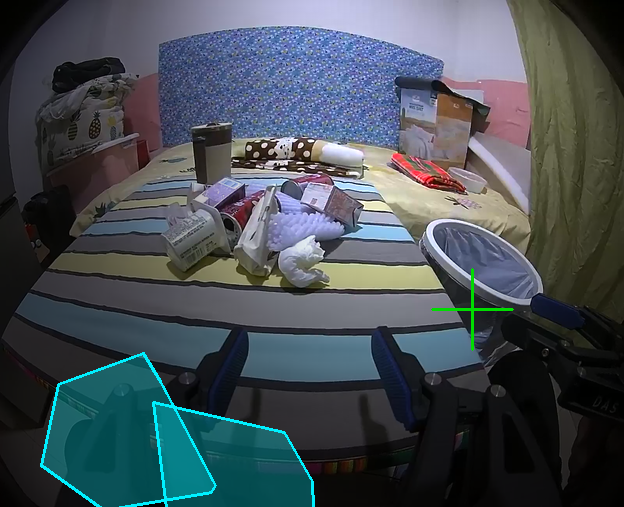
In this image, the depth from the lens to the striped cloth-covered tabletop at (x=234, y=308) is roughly 20.5cm.
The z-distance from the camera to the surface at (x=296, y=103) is 123.5cm.
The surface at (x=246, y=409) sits 13.4cm from the camera.
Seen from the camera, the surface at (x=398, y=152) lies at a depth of 141.6cm.
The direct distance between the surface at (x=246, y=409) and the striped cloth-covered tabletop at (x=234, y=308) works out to 9.5cm.
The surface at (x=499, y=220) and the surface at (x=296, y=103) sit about 127.9cm from each other.
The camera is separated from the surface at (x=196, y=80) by 103.2cm.
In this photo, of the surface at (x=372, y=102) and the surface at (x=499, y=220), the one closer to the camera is the surface at (x=499, y=220).
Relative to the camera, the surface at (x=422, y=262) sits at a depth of 28.7cm.
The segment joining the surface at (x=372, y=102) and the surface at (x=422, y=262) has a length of 146.5cm.
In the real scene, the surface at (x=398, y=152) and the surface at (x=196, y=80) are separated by 142.2cm, point to point.
